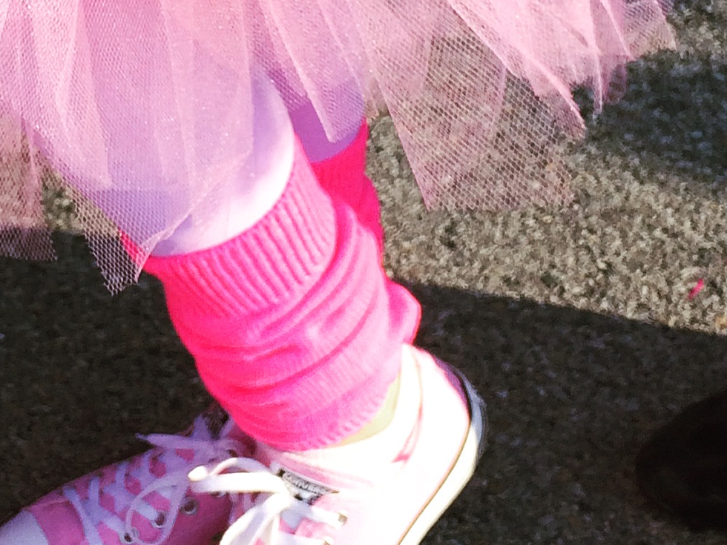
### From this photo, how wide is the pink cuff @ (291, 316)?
Somewhere near 8.9 cm.

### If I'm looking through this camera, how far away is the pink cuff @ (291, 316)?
The depth is 104.9 cm.

